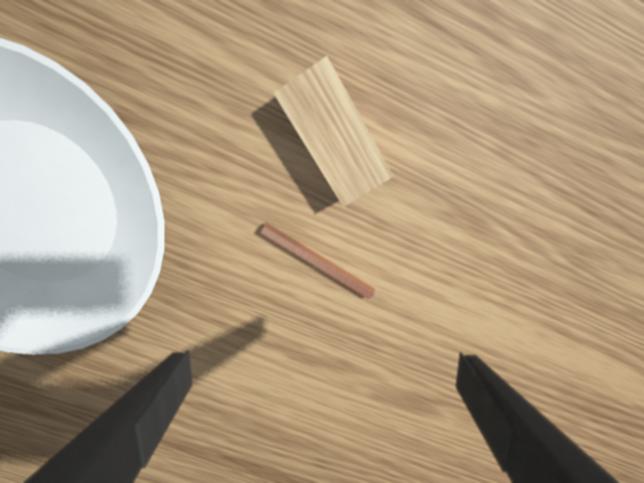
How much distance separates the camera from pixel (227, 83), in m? 0.167 m.
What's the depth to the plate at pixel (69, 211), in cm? 18.0 cm.
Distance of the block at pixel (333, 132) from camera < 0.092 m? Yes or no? No.
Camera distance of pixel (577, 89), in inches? 6.7 in.
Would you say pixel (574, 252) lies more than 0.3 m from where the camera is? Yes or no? No.
